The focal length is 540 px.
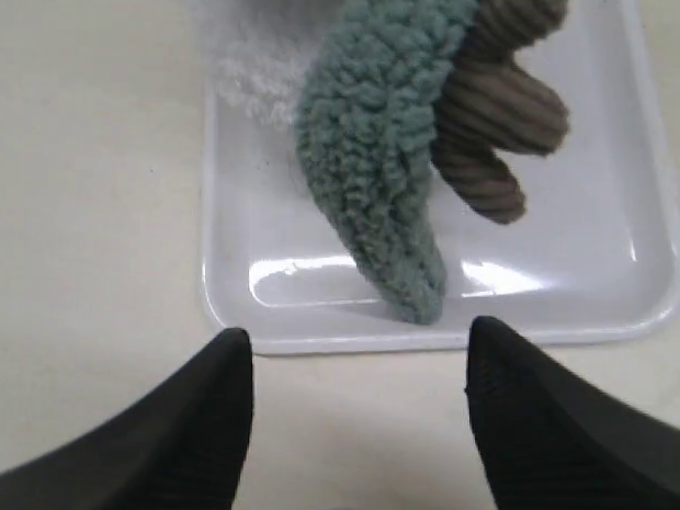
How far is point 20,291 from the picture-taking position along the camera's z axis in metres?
0.256

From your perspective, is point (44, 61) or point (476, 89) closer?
point (476, 89)

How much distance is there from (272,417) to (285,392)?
0.011 m

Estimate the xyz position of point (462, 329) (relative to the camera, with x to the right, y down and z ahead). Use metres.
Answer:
(0.050, 0.031, 0.225)

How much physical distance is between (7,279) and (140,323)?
0.073 meters

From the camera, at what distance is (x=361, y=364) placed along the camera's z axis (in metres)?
0.227

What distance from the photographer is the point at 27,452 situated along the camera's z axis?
0.774 feet

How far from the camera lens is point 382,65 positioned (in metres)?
0.115

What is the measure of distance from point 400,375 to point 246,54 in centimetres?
13.7

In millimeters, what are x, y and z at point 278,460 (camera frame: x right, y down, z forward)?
(-25, 82, 221)

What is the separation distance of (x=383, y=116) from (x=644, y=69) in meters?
0.186

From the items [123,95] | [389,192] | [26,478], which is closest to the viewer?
[26,478]

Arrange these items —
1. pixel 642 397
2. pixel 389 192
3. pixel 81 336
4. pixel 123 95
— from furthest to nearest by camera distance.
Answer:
pixel 123 95, pixel 81 336, pixel 642 397, pixel 389 192

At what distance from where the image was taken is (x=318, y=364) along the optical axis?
0.229m

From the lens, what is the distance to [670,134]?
0.773 feet

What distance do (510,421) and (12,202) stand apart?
0.869ft

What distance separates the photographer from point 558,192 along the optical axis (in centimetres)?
23.5

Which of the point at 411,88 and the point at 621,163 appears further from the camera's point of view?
the point at 621,163

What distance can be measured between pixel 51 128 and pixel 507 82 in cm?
24.9

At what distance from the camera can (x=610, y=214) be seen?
0.230 metres

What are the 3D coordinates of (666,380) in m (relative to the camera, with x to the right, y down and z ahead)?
(0.124, 0.048, 0.211)

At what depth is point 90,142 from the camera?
0.272 metres

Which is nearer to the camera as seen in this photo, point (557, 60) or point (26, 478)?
point (26, 478)
